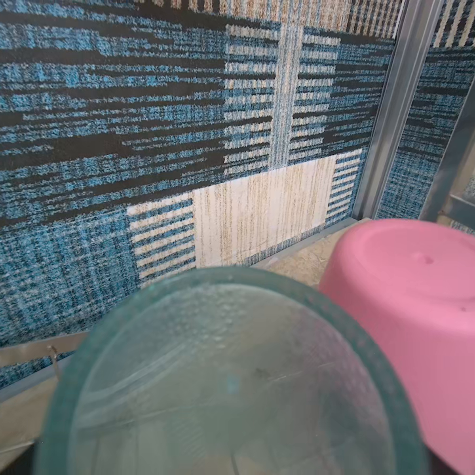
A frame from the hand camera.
In its own camera frame, must the tool tip rise or drop to point straight at the opaque pink cup at 442,299?
Options: down | up
=> up
From the wrist camera, does the opaque pink cup at 442,299 show up left or right of the gripper?
Options: left | right
=> right
